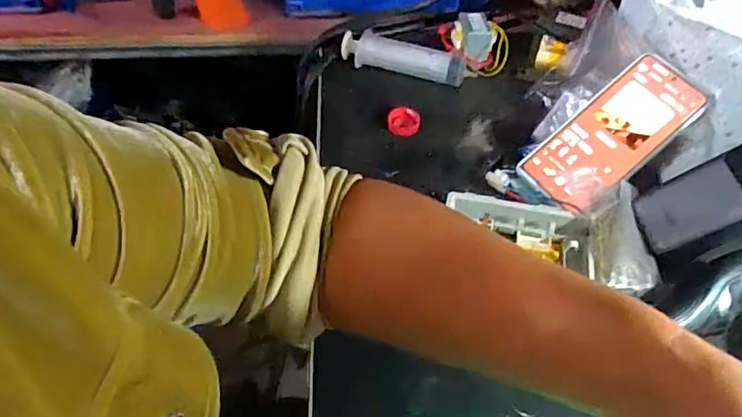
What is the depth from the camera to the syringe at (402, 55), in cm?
59.4
